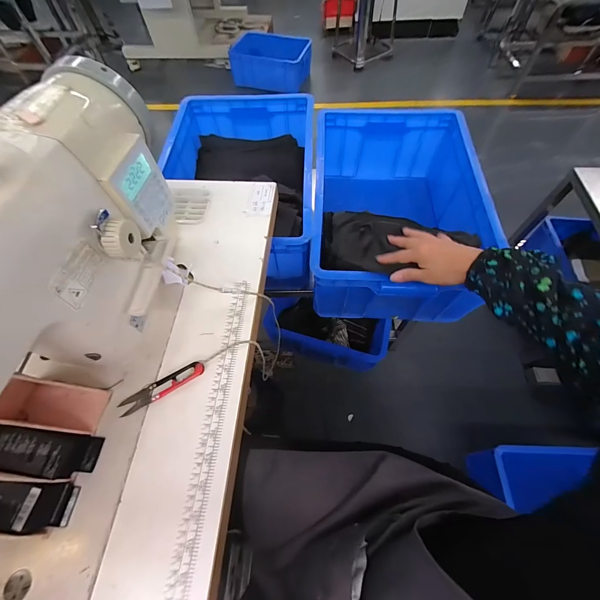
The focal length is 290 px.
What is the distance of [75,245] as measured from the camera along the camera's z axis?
27.5 centimetres

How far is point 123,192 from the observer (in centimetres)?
32.1

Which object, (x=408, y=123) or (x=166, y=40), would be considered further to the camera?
(x=166, y=40)

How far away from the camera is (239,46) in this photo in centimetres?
182.9

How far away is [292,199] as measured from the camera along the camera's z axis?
704 millimetres

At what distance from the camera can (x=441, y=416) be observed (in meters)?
1.002

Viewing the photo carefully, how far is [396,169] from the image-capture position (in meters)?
0.856

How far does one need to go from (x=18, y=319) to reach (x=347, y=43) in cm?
259.2

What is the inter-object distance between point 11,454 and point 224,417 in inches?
8.48

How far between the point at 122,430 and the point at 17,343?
0.164 metres

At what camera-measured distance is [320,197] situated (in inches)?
23.55

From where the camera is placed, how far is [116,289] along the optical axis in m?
0.327

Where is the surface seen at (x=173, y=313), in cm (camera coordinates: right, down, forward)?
(-18.6, 1.9, 42.3)

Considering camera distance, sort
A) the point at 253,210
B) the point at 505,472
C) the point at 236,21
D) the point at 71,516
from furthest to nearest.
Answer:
the point at 236,21
the point at 505,472
the point at 253,210
the point at 71,516

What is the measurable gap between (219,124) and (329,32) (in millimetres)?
1916

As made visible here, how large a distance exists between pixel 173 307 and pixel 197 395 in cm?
14.2

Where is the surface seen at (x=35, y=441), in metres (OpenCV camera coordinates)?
(-0.282, 0.150, 0.308)

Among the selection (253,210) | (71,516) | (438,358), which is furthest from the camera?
(438,358)

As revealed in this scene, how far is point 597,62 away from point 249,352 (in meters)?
2.758

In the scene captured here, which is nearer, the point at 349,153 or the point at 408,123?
the point at 408,123

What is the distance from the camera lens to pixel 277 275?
2.158ft

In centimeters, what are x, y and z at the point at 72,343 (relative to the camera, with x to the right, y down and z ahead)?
(-25.0, 4.8, 31.7)

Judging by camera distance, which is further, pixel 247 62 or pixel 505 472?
pixel 247 62
